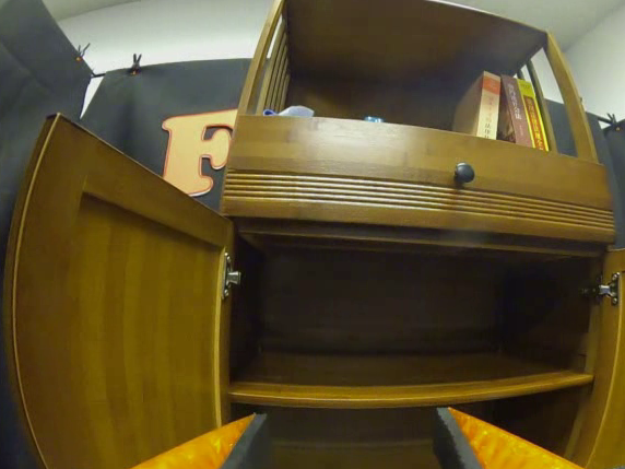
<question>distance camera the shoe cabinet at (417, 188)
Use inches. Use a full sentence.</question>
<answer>Looking through the camera, the shoe cabinet at (417, 188) is about 15.4 in away.</answer>
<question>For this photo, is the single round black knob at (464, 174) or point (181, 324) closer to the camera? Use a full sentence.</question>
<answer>Comparing the single round black knob at (464, 174) and point (181, 324), the smaller distance from the camera belongs to point (181, 324).</answer>
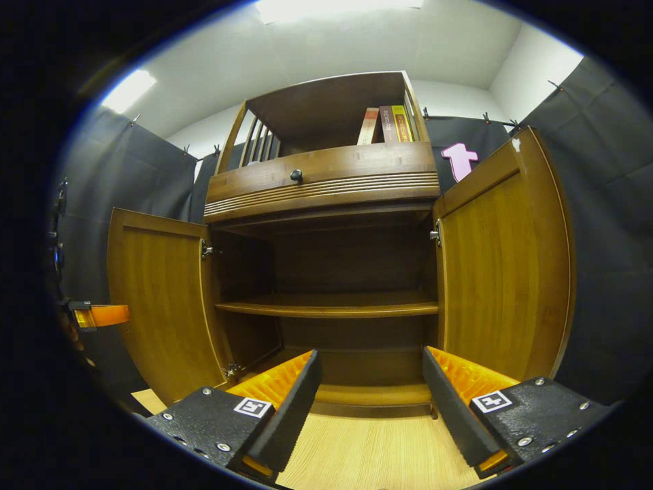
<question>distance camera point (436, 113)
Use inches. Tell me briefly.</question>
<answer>Looking through the camera, point (436, 113) is about 37.5 in away.</answer>
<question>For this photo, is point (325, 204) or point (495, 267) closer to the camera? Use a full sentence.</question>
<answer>Comparing point (325, 204) and point (495, 267), the smaller distance from the camera belongs to point (495, 267).</answer>
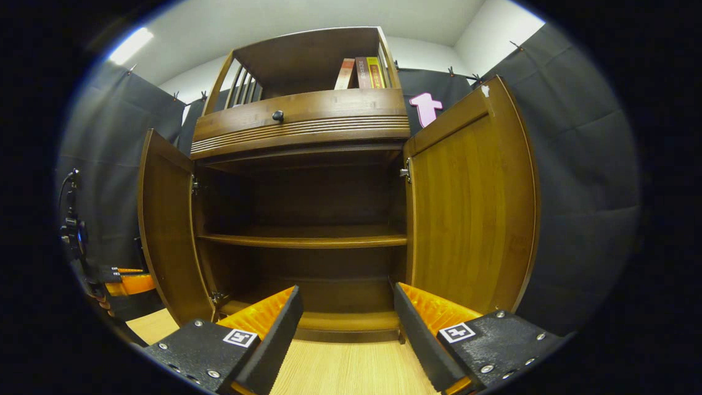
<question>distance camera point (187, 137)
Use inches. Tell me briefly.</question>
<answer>Looking through the camera, point (187, 137) is about 32.2 in away.</answer>
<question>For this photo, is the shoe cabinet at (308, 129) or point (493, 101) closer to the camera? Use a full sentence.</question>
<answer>Comparing the shoe cabinet at (308, 129) and point (493, 101), the smaller distance from the camera belongs to point (493, 101).</answer>
